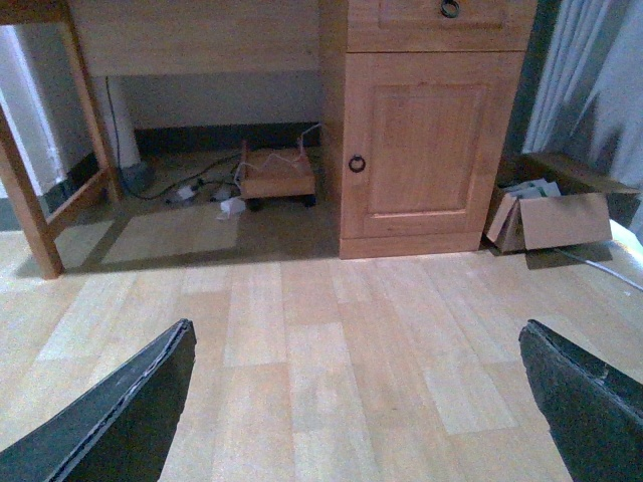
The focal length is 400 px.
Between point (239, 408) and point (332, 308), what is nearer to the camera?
point (239, 408)

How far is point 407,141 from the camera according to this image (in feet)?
3.208

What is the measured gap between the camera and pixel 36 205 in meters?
0.978

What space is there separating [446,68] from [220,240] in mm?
768

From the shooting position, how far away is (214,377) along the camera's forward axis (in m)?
0.776

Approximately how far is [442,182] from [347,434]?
674 mm

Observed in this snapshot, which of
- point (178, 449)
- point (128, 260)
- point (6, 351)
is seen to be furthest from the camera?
point (128, 260)

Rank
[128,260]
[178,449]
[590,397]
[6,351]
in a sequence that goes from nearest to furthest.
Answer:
[590,397], [178,449], [6,351], [128,260]

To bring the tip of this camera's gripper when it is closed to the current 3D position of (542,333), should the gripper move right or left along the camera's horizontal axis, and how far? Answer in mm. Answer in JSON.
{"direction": "right", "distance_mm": 43}

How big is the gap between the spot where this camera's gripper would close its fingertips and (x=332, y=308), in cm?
85.3

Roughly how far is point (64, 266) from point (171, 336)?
121.4cm

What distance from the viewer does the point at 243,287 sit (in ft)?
3.326

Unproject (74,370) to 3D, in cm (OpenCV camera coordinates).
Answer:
(-49.3, 24.8, 79.1)

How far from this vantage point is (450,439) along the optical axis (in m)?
0.660

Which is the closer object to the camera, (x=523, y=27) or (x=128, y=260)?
(x=523, y=27)

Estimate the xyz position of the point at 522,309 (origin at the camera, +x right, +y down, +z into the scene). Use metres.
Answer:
(0.472, 0.151, 0.935)

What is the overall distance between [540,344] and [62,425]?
0.098 metres

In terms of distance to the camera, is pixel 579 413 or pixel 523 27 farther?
pixel 523 27

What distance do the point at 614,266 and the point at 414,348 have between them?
66.4 centimetres

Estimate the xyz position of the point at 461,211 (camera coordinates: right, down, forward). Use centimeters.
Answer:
(38.4, -9.4, 109.7)

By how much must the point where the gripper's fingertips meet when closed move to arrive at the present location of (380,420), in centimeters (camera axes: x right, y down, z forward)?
(9.4, 28.1, 59.2)

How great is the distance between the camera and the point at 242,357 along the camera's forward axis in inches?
32.16

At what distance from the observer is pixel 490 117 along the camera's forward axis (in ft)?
3.182

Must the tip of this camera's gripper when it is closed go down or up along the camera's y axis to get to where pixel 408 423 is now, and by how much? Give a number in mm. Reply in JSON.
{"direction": "down", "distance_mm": 284}

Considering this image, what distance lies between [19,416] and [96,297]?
1.095 feet

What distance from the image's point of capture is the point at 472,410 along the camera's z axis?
2.321 ft

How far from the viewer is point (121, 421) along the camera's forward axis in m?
0.070
